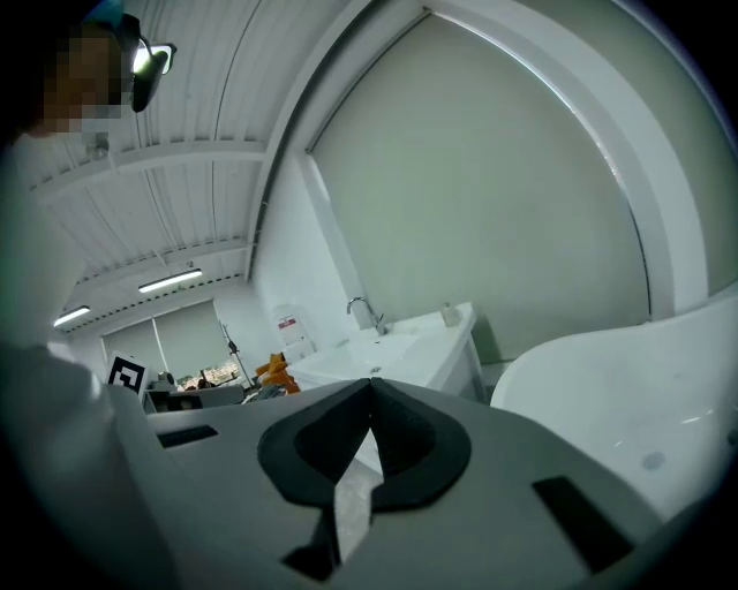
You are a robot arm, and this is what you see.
<question>What's the distance from my viewpoint to pixel [285, 148]? Round it. Reply in plain English.</question>
<answer>Along the camera's viewing axis, pixel [285, 148] is 1.4 metres out.</answer>
<question>Of the faucet at [381, 328] and the tiny bottle at [450, 315], which sits deeper in the scene? Reply in plain English.</question>
<answer>Measured from the camera, the farther of the faucet at [381, 328] and the tiny bottle at [450, 315] is the faucet.</answer>
<question>What's the z-distance of pixel [328, 222] from the camera? Round it. Reply in plain English.</question>
<answer>Pixel [328, 222] appears at a camera distance of 1.3 metres.</answer>
<question>Judge whether pixel [371, 334] lies more than 1.9 metres away from the camera. Write 1 for yes and 0 for no.</question>
<answer>0</answer>
<question>does the camera sit more than 2 metres from pixel [353, 220]
Write 1 for yes and 0 for no.</question>
<answer>0</answer>
<question>Looking at this photo, what's the depth of pixel [242, 209]? Round it. Reply in plain English.</question>
<answer>The camera sees pixel [242, 209] at a depth of 2.1 metres.</answer>
<question>Between the tiny bottle at [450, 315] and pixel [242, 209], what's the distance? Round it. Reply in plain English.</question>
<answer>Going straight from the tiny bottle at [450, 315] to pixel [242, 209] covers 3.0 metres.</answer>
<question>If I'm looking through this camera, how far away is pixel [218, 237]? Round it. Reply in plain English.</question>
<answer>In this image, the depth of pixel [218, 237] is roughly 2.3 metres.</answer>
